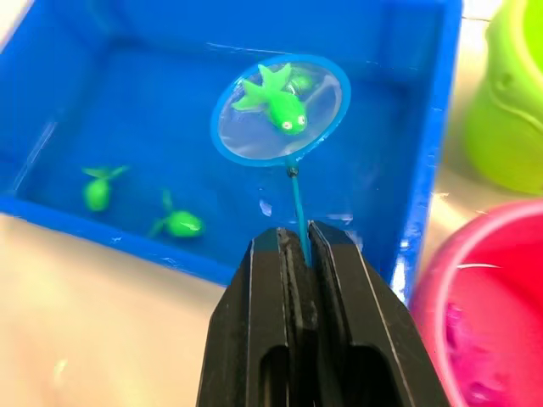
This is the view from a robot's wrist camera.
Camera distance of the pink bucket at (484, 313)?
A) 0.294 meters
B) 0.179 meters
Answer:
B)
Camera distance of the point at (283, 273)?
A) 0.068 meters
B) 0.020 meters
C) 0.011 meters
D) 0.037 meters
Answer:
A)
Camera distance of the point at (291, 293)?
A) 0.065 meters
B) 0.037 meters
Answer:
A)
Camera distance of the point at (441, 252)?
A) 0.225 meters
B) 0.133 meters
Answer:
B)
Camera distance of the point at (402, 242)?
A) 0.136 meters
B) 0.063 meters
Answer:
A)
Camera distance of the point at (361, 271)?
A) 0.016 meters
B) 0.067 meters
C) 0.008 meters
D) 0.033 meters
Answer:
B)
